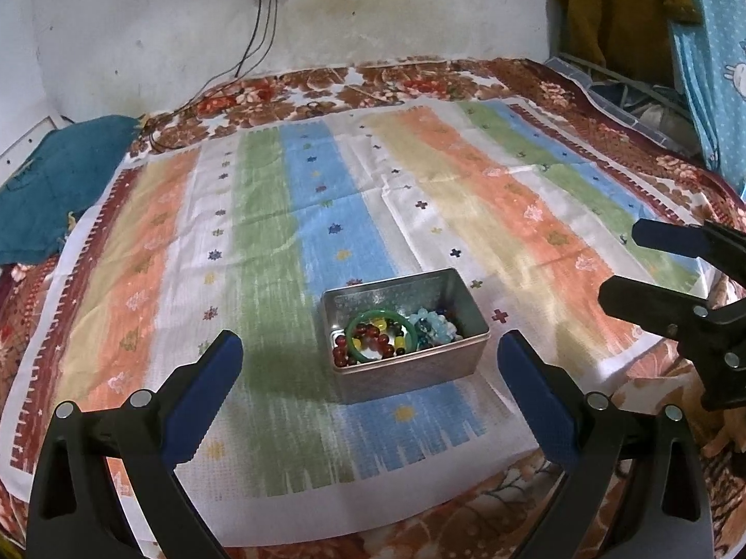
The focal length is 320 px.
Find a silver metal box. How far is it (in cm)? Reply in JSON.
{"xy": [418, 359], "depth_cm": 24.9}
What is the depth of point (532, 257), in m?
0.413
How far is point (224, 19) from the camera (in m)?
0.759
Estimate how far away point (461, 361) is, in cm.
26.9
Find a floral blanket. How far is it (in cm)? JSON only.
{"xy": [364, 84], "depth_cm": 93.4}
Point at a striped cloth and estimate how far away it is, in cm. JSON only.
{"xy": [271, 226], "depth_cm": 48.6}
